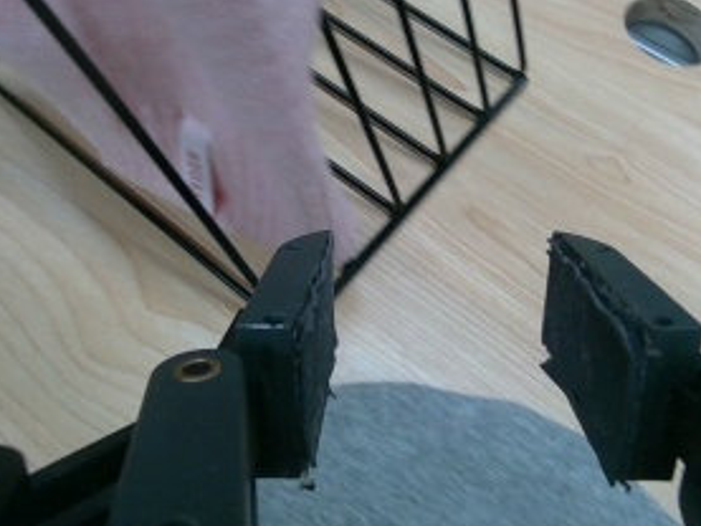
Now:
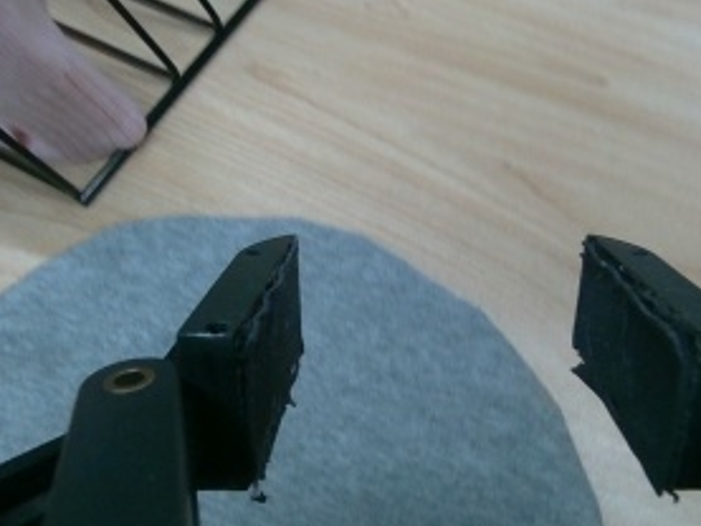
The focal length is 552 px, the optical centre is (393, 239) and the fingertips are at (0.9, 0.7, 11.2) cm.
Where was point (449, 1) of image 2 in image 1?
[671, 172]
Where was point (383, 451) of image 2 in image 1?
out of view
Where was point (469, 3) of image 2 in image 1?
[691, 179]
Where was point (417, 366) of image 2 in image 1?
out of view
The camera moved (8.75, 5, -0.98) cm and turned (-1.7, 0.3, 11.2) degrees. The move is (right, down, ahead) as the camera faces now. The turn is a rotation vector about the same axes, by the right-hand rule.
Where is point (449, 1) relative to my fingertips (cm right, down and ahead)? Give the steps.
Match in image 1: (671, 172)
Lens distortion: small
Corrected for the turn = (671, 172) rotated by (1.7, -0.3, -11.2) degrees = (649, 103)
Parallax in x = 649 - 449 = 200 px
Pixels from centre = 649 - 393 = 256 px
Depth = (focal length * move right - pixels from centre * move ahead) / parallax = (552 * 8.75 - 256 * (-0.98)) / 200 = (4830 - (-250.88)) / 200 = 5080.88 / 200 = 25.4 cm
Right of the camera ≈ 2.6 cm
Down from the camera ≈ -11.1 cm
Offset = (right, down, depth) - fingertips = (2.6, -11.1, 25.4) - (0.9, 0.7, 11.2) = (1.7, -11.8, 14.2) cm
Between the fingers? no
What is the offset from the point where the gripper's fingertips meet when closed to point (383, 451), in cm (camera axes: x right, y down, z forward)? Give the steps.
Match in image 1: out of view, so can't triangulate
Depth by eye ≈ 16.7 cm
Right of the camera = (x - centre x) * depth / focal length = (383 - 393) * 16.7 / 552 = -0.3 cm
Down from the camera = (y - centre y) * depth / focal length = (451 - 239) * 16.7 / 552 = 6.4 cm
Offset = (right, down, depth) - fingertips = (-0.3, 6.4, 16.7) - (0.9, 0.7, 11.2) = (-1.2, 5.7, 5.5) cm
Between the fingers? no
